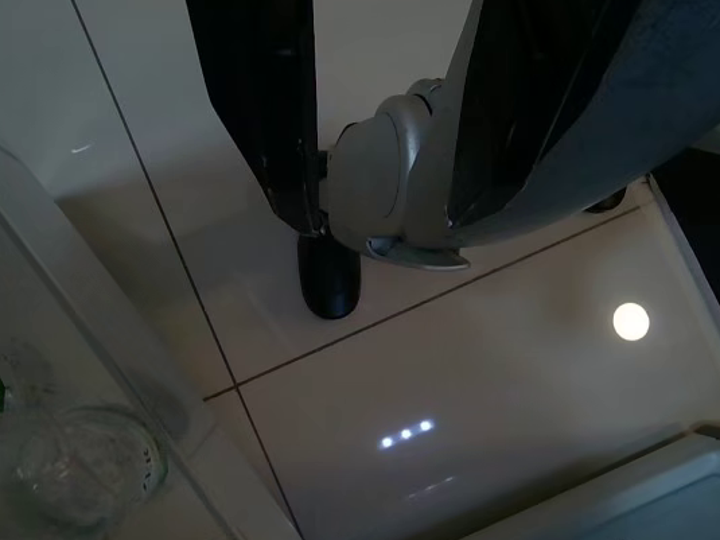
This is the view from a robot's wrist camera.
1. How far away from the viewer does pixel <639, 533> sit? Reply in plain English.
Pixel <639, 533> sits about 521 mm away.
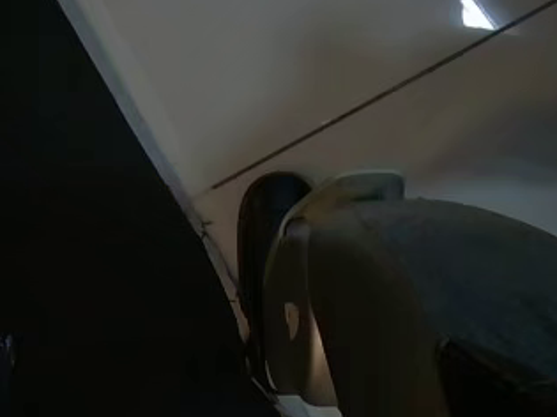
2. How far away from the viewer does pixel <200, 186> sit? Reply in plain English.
Pixel <200, 186> sits about 614 mm away.
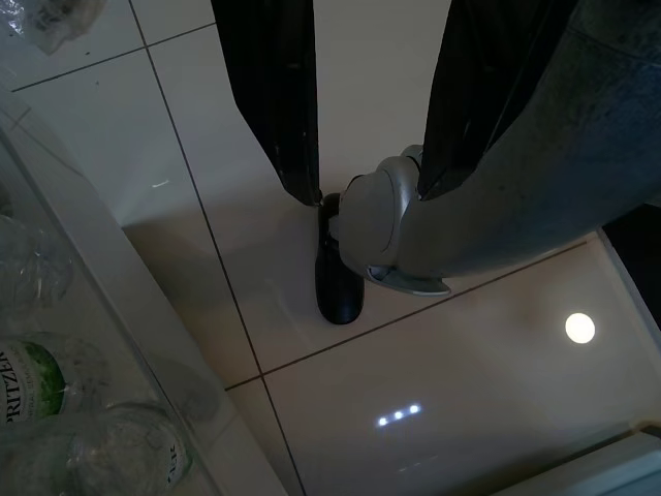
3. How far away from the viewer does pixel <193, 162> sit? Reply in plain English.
Pixel <193, 162> sits about 625 mm away.
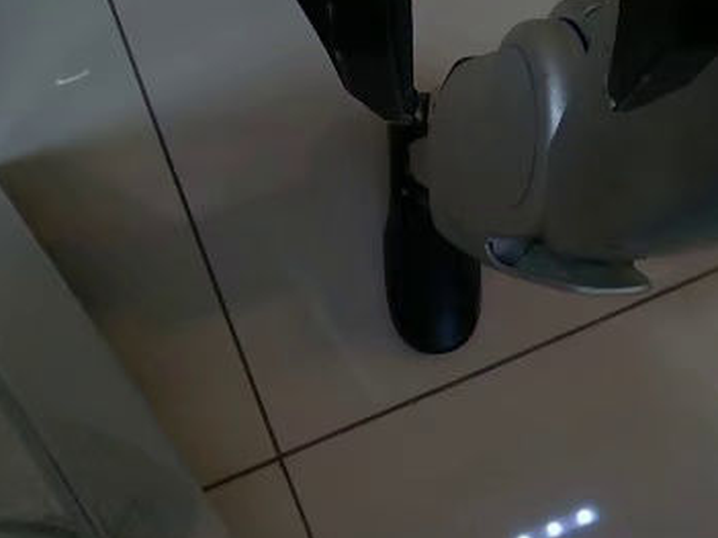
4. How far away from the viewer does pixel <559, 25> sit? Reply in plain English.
Pixel <559, 25> sits about 253 mm away.
